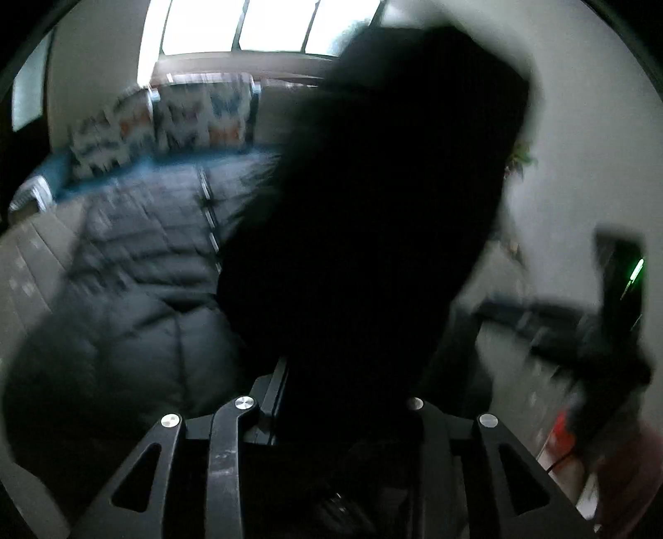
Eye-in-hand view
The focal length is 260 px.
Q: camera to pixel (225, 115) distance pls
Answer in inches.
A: 53
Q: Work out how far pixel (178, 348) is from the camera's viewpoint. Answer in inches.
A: 6
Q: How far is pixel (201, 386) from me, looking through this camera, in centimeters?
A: 15
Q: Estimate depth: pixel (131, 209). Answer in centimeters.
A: 24
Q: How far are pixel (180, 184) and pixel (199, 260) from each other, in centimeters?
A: 17
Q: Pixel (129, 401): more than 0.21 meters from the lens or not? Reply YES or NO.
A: NO
